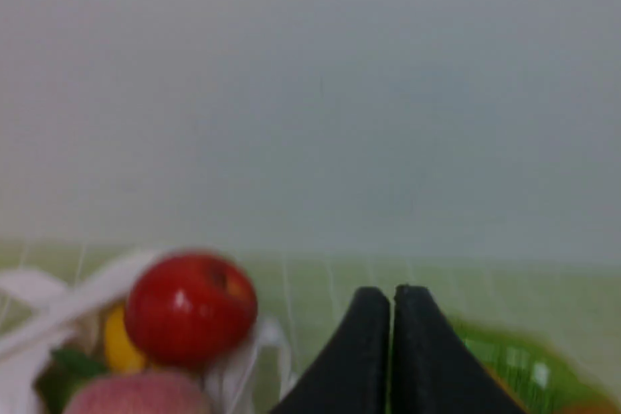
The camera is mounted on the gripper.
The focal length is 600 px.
Let me know whether the apple exceeds 20 centimetres in width. Write 1 for yes and 0 for no. -> 0
Which is nearer in depth, the apple or the plate? -> The apple
